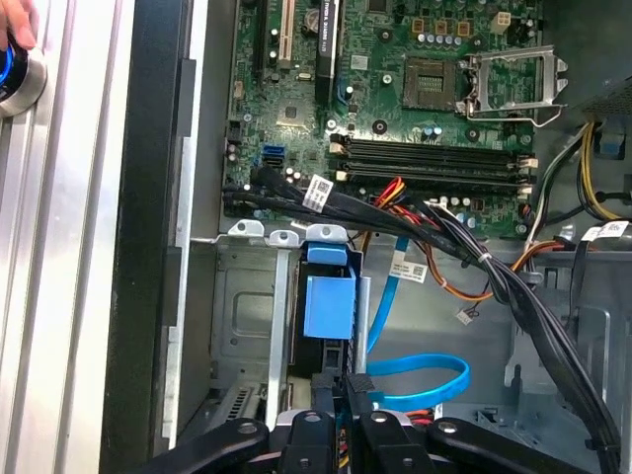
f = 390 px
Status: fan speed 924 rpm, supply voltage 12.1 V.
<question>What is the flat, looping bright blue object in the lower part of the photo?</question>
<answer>A blue ribbon-like cable</answer>
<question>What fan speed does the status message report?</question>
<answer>The status message reports a fan speed of 924 rpm.</answer>
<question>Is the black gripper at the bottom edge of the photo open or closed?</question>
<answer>It appears closed</answer>
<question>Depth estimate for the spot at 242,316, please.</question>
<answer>321 mm</answer>
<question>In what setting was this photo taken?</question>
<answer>The photo shows the inside of an open desktop computer case, with a ridged metallic surface beside it.</answer>
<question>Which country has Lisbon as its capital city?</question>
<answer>Portugal</answer>
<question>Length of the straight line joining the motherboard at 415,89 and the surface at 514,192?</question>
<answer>113 mm</answer>
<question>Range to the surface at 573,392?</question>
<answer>199 mm</answer>
